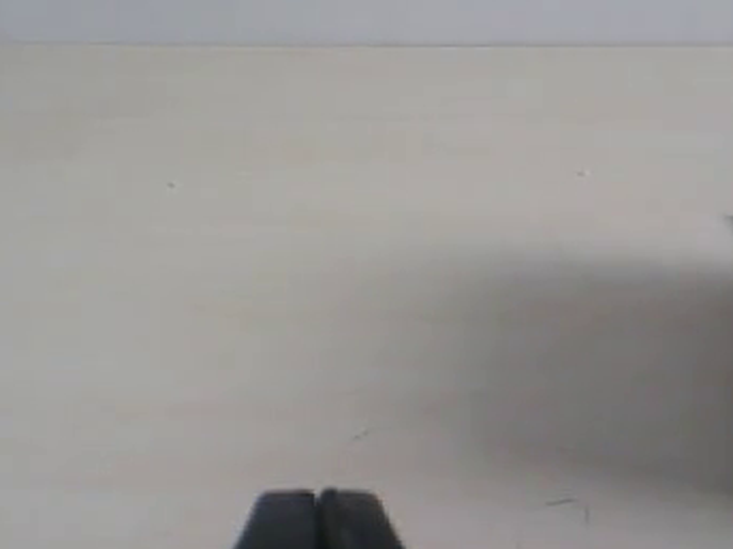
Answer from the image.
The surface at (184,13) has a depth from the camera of 65.2 centimeters.
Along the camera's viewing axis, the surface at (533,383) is 39.6 centimeters out.
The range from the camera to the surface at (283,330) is 42.2 centimeters.
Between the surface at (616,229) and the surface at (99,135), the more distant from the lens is the surface at (99,135).
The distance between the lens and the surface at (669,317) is 43.2 centimeters.
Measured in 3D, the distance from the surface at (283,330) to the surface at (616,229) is 16.6 centimeters.
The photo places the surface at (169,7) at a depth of 64.9 centimeters.
